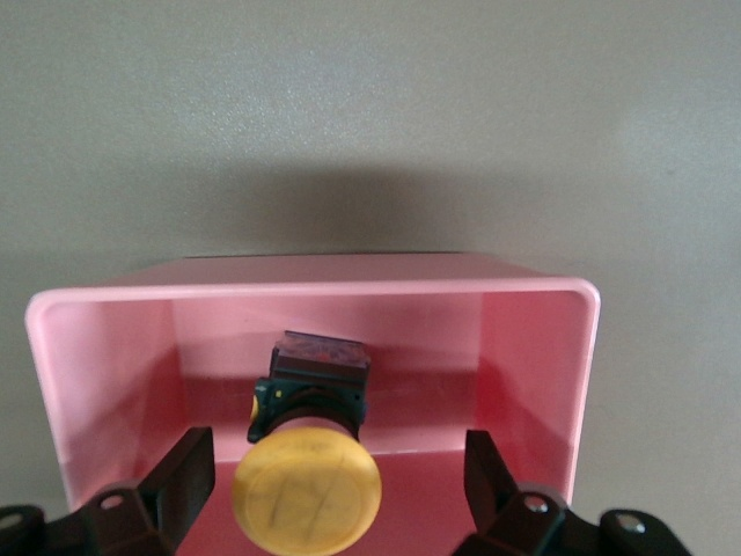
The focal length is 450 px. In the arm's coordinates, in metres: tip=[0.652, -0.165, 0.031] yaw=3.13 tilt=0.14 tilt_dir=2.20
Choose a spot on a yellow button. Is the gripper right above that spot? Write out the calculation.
Yellow button: at (307, 494)
Where the gripper would land: (343, 442)
Offset right in the image ≈ -0.010 m
Offset up in the image ≈ 0.019 m (as if seen from straight overhead; perspective puts the point's pixel below the landing spot)
Image right, in the arm's axes = (cos(yaw), sin(yaw)) = (cos(3.13), sin(3.13)) = (-1.000, 0.012)
Image up, in the arm's axes = (-sin(yaw), cos(yaw)) = (-0.012, -1.000)
Move = offset right · image right + offset up · image up = -0.010 · (-1.000, 0.012) + 0.019 · (-0.012, -1.000) = (0.010, -0.019) m
Goal = tip + move = (0.652, -0.165) + (0.010, -0.019) = (0.662, -0.184) m
Distance to move = √(0.010² + (-0.019)²) = 0.021 m
Lined up (within 0.02 m)? 0.021 ≥ 0.02, so no
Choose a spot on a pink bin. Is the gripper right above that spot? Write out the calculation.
Pink bin: at (312, 290)
Where the gripper would land: (343, 442)
Offset right in the image ≈ -0.008 m
Offset up in the image ≈ 0.067 m
Image right, in the arm's axes = (cos(yaw), sin(yaw)) = (cos(3.13), sin(3.13)) = (-1.000, 0.012)
Image up, in the arm's axes = (-sin(yaw), cos(yaw)) = (-0.012, -1.000)
Move = offset right · image right + offset up · image up = -0.008 · (-1.000, 0.012) + 0.067 · (-0.012, -1.000) = (0.007, -0.067) m
Goal = tip + move = (0.652, -0.165) + (0.007, -0.067) = (0.659, -0.232) m
Distance to move = √(0.007² + (-0.067)²) = 0.067 m
Lined up (within 0.02 m)? 0.067 ≥ 0.02, so no
